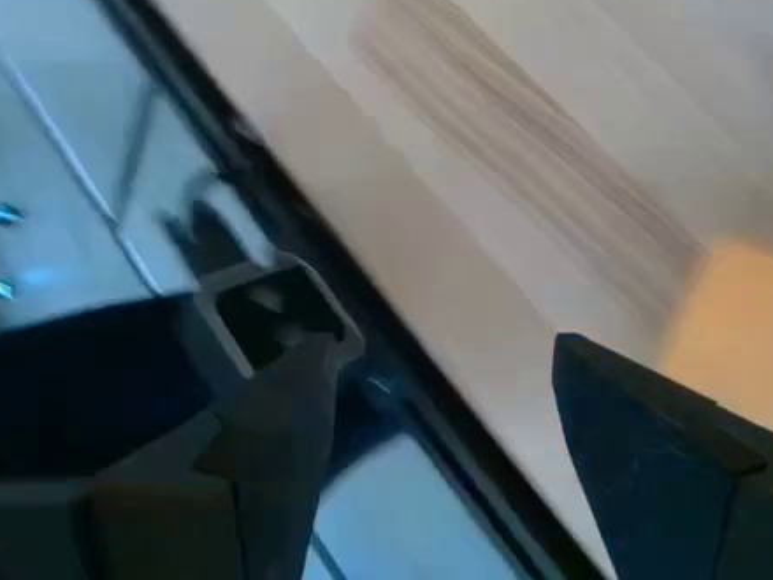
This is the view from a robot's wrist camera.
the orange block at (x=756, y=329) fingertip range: 7 cm.
